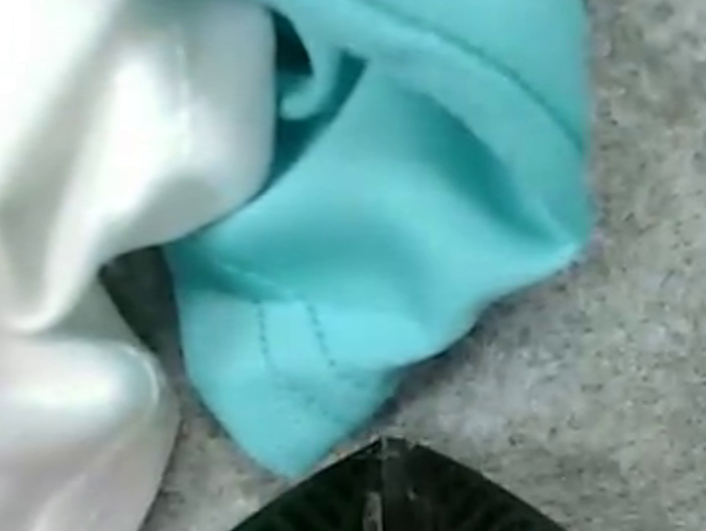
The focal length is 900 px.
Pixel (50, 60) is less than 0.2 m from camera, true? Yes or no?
Yes.
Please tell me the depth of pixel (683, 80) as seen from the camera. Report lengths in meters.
Roughly 0.117 m.
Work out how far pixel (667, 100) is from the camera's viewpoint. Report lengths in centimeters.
Somewhere near 11.7 cm.
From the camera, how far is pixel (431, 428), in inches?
The depth is 4.9 in.
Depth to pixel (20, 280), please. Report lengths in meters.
0.088 m.
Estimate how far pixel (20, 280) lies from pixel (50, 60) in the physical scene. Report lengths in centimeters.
approx 2.0 cm
